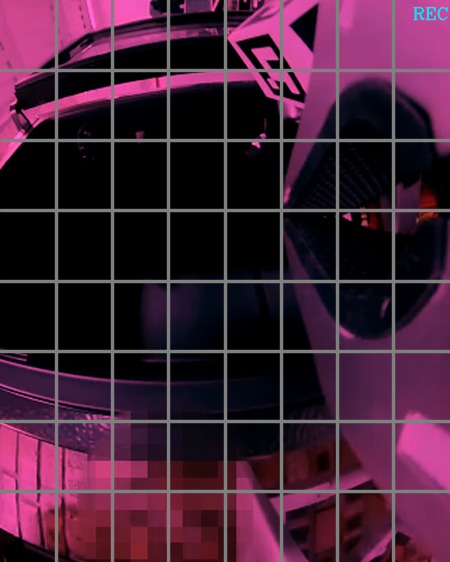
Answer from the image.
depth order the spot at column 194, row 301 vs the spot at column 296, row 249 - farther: The spot at column 194, row 301
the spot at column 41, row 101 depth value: 16.3 cm
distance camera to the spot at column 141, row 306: 41.3 cm
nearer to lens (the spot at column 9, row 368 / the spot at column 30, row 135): The spot at column 9, row 368
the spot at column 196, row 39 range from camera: 15.6 cm
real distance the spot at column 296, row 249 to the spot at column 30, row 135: 35.0 cm
